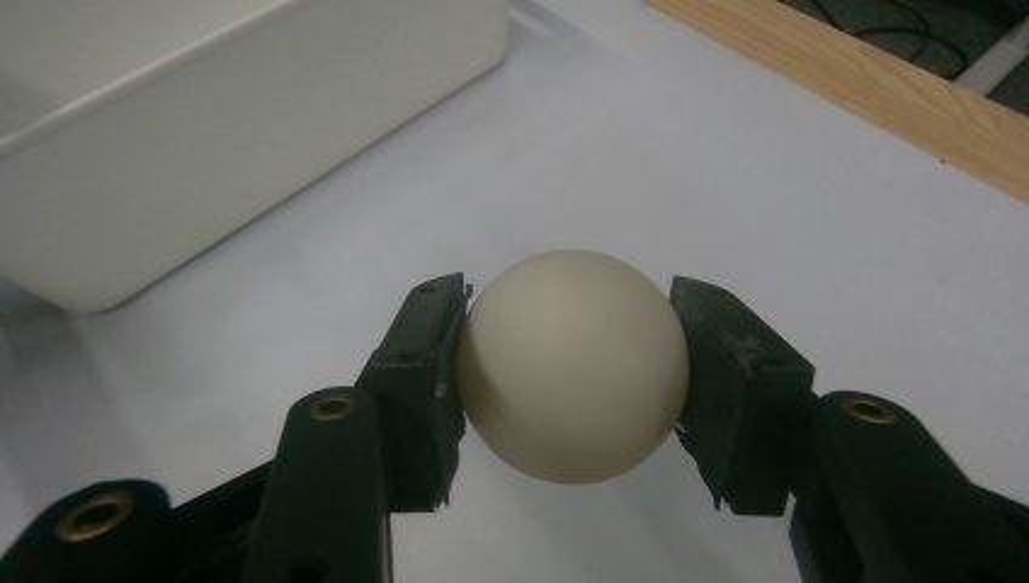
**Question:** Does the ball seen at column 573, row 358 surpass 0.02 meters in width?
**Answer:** Yes.

